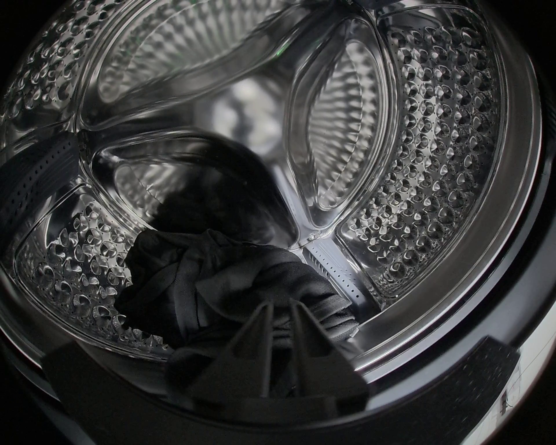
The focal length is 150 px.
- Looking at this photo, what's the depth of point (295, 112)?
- roughly 0.154 m
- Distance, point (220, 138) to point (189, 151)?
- roughly 0.049 m
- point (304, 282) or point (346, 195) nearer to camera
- point (304, 282)
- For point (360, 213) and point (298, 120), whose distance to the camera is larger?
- point (360, 213)
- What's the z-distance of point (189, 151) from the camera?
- roughly 0.157 m
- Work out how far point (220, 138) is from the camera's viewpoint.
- roughly 0.143 m
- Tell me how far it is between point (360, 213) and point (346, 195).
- roughly 0.045 m
